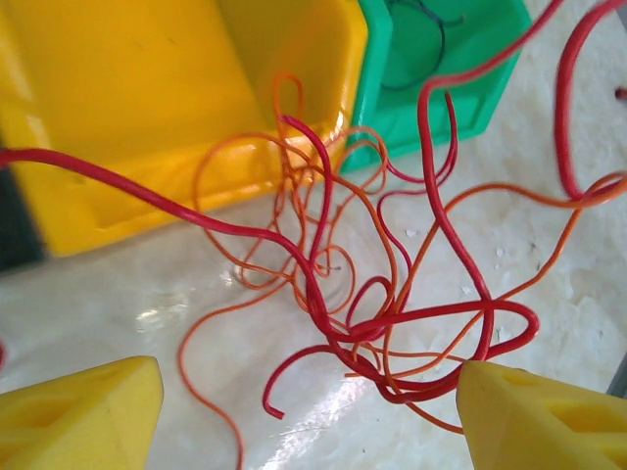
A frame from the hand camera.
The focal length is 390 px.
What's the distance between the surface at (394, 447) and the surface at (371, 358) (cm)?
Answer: That's roughly 4.7 centimeters.
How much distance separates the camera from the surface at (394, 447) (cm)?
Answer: I'd say 19.9 centimeters.
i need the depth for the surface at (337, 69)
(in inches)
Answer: It's 5.9 inches away.
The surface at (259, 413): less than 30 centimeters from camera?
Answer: Yep
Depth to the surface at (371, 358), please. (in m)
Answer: I'd say 0.204 meters.
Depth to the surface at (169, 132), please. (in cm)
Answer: Approximately 17.6 centimeters.
